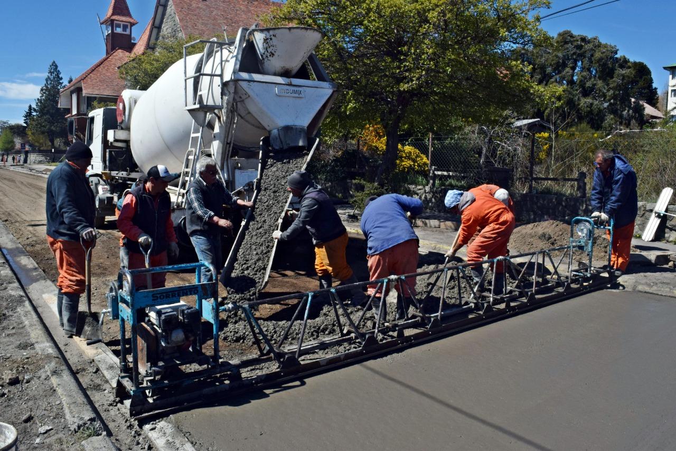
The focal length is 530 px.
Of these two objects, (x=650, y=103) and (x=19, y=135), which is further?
(x=19, y=135)

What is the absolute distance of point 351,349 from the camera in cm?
473

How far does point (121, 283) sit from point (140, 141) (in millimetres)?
6026

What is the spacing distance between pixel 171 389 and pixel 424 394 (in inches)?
72.4

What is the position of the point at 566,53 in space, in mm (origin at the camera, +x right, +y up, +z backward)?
(11570, 8734, -27000)

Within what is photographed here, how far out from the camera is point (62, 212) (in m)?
4.81

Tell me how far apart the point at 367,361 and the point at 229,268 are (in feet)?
7.15

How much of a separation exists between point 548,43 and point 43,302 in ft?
35.2

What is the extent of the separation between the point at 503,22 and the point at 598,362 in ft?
27.7

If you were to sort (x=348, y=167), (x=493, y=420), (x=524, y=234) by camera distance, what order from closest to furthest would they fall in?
(x=493, y=420), (x=524, y=234), (x=348, y=167)

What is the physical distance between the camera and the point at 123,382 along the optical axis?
374 cm

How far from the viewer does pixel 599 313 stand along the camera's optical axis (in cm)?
600

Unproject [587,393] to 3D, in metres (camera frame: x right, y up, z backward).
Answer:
(1.85, -1.25, -3.96)

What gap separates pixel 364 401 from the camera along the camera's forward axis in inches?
152

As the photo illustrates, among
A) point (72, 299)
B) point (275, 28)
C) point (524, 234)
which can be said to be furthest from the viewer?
point (524, 234)

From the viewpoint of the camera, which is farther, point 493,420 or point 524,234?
point 524,234

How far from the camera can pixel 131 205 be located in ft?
16.9

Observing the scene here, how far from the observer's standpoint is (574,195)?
39.8ft

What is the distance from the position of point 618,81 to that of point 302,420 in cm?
2752

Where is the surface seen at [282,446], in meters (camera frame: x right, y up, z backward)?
(-0.34, -1.35, -3.25)

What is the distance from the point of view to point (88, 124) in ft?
39.1

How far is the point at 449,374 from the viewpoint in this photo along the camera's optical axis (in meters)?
4.33

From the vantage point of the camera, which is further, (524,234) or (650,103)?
(650,103)
